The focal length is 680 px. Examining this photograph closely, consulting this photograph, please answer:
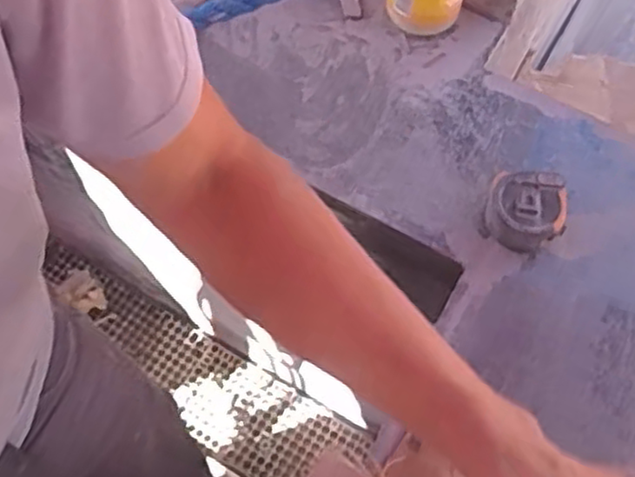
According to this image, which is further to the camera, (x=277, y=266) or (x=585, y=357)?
(x=585, y=357)

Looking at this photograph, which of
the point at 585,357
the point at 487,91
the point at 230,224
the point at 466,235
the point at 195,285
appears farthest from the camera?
the point at 195,285

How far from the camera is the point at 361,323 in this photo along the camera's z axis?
14.36 inches

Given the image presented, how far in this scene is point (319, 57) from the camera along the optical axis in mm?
750

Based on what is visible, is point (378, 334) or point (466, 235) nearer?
point (378, 334)

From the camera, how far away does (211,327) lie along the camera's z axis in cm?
180.0

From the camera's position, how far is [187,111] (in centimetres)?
30.1

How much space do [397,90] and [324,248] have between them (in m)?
0.403

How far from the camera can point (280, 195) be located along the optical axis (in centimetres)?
35.7

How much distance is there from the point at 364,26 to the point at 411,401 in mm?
516

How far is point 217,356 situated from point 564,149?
4.228 feet

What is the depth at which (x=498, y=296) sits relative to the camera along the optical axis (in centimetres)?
61.3

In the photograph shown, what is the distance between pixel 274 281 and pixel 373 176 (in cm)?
33.1

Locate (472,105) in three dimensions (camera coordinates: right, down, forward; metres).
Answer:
(0.165, -0.141, 0.711)

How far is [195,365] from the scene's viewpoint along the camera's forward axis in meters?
1.797

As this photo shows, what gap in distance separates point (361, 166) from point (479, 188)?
0.118 metres

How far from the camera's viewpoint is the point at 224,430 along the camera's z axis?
1.715 meters

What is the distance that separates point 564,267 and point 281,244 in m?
0.372

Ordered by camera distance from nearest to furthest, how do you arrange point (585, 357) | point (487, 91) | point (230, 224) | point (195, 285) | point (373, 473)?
1. point (230, 224)
2. point (373, 473)
3. point (585, 357)
4. point (487, 91)
5. point (195, 285)

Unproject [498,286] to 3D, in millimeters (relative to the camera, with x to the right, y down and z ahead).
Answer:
(164, 43, 618)

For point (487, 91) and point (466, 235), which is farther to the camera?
point (487, 91)

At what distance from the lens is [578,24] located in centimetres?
130.9

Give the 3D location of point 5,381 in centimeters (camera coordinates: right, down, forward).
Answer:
(-18.5, 8.5, 41.9)
